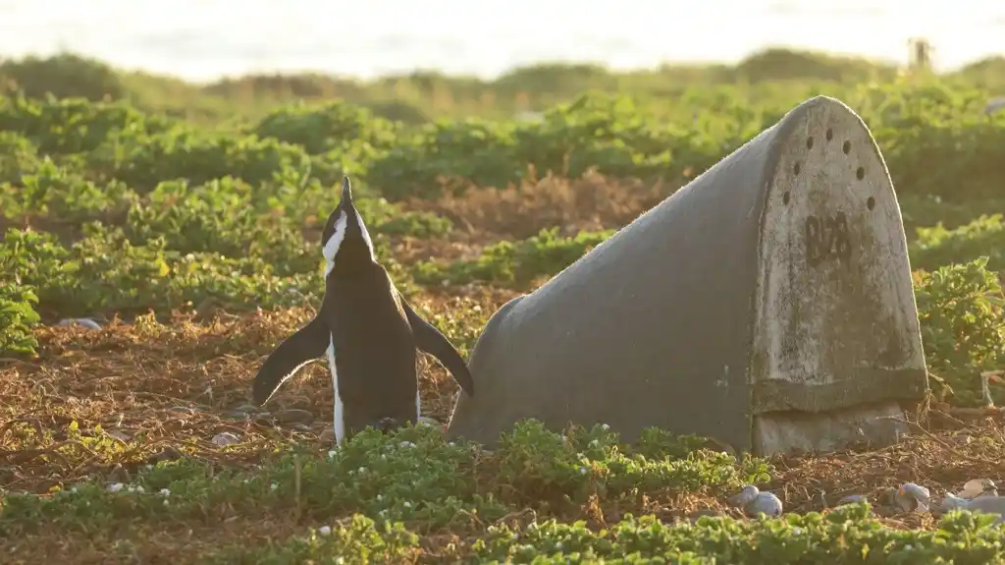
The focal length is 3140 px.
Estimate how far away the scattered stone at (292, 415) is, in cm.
1482.0
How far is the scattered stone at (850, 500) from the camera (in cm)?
1096.1
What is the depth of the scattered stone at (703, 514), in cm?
1033.6
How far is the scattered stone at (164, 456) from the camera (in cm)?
1275.0
